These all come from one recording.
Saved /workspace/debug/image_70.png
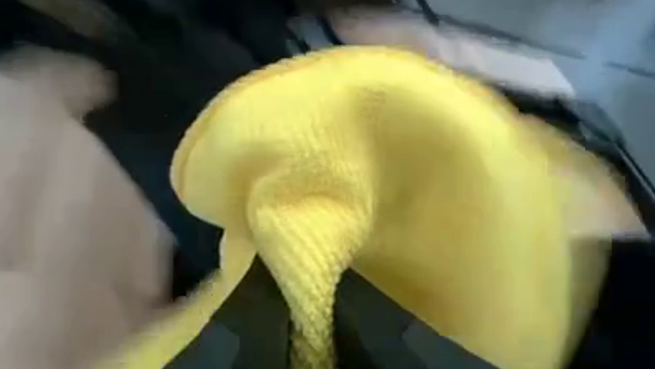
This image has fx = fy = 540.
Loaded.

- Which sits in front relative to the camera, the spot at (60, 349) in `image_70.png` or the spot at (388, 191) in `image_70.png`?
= spot at (388, 191) in `image_70.png`
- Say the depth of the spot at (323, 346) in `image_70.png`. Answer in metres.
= 0.08
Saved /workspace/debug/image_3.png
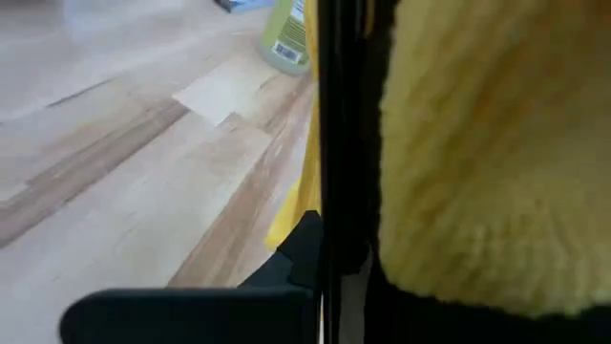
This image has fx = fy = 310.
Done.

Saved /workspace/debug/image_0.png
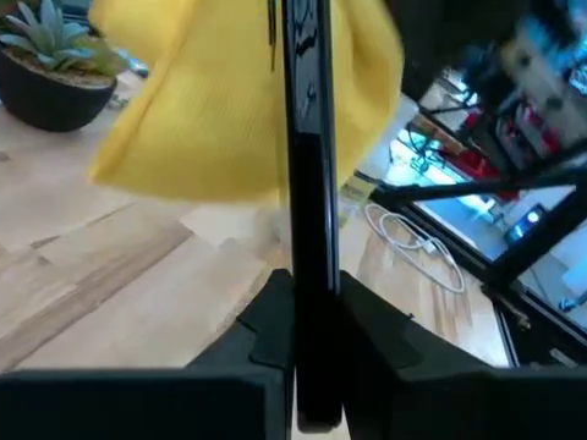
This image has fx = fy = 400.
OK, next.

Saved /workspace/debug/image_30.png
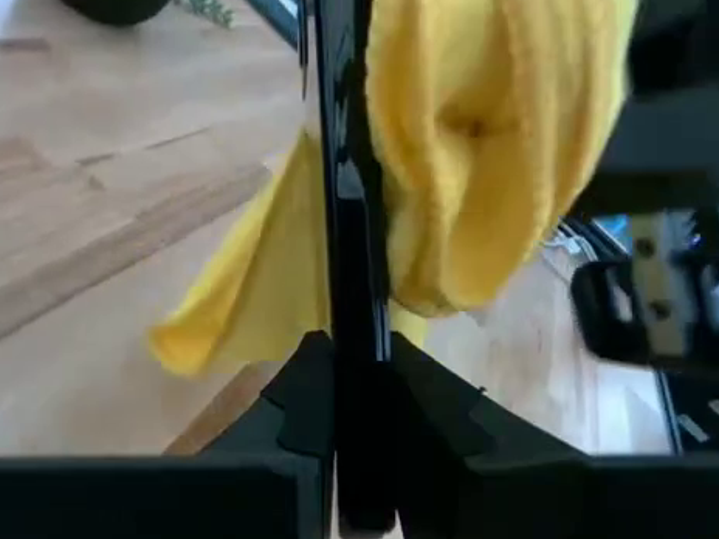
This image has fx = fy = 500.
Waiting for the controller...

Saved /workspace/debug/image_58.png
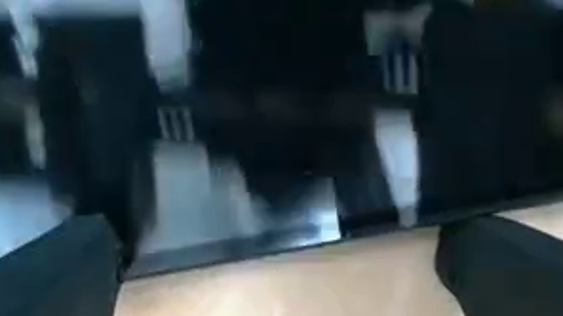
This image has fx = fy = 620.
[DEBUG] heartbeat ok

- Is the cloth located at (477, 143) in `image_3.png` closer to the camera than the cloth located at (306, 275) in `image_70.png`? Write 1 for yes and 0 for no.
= 1
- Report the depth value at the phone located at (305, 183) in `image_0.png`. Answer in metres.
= 0.09
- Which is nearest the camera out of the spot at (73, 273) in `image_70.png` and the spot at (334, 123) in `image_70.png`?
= spot at (334, 123) in `image_70.png`
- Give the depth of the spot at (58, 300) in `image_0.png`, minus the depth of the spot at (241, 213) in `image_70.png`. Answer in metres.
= 0.16
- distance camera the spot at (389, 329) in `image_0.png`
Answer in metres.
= 0.07
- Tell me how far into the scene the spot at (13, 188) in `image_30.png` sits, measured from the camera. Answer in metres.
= 0.22
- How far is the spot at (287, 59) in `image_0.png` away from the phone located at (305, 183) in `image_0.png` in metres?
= 0.03
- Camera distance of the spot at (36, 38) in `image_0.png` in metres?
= 0.31
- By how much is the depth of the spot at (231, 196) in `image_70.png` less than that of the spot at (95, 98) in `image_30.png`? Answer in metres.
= 0.21
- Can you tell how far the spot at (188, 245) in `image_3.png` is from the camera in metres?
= 0.20
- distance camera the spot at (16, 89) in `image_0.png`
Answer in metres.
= 0.33
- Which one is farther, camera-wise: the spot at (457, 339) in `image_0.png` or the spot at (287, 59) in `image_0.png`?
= spot at (457, 339) in `image_0.png`
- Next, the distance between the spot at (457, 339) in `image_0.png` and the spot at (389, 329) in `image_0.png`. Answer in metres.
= 0.53
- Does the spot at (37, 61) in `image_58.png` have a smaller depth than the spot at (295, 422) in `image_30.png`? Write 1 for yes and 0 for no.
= 0
